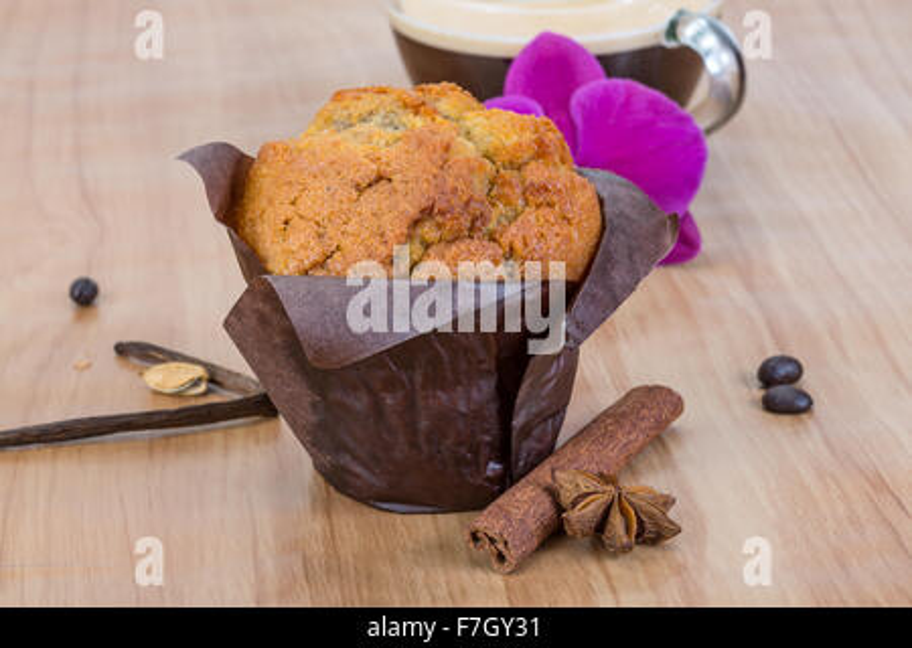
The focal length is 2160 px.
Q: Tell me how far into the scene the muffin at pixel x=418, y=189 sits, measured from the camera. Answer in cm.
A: About 44.2 cm.
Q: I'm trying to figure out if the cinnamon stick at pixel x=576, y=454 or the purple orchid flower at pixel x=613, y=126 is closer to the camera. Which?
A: The cinnamon stick.
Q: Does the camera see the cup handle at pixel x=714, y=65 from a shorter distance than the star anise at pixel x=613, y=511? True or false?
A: False.
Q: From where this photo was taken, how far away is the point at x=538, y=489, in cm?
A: About 45.8 cm.
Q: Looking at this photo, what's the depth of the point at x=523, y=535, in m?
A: About 0.447 m.
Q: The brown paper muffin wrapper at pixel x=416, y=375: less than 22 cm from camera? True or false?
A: False.
